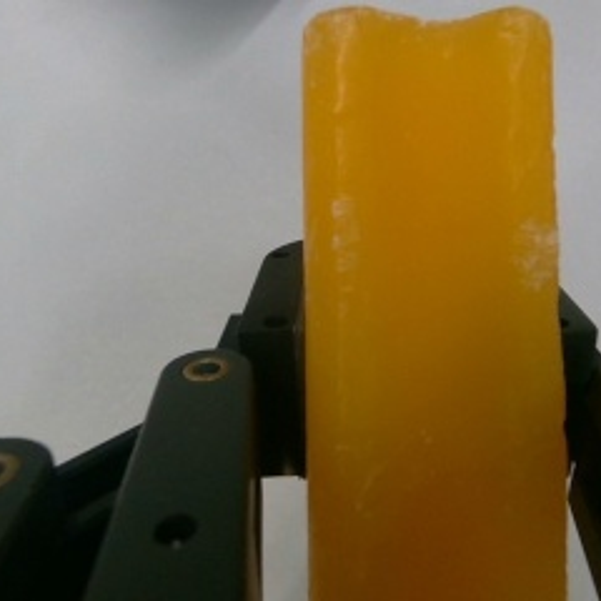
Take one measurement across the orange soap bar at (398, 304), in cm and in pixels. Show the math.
Physical size ≈ 3.4 cm
Edges: (305, 305), (556, 303)
Size in the image = √((556 - 305)² + (305 - 303)²) = 251 px
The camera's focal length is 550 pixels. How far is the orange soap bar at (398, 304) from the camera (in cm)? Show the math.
Depth = focal length × physical size / size in the image = 550 × 3.4 / 251 = 7.5 cm
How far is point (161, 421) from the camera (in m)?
0.07
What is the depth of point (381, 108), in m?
0.07
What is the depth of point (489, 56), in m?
0.07
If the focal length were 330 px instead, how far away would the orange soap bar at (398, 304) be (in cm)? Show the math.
Depth = focal length × physical size / size in the image = 330 × 3.4 / 251 = 4.5 cm
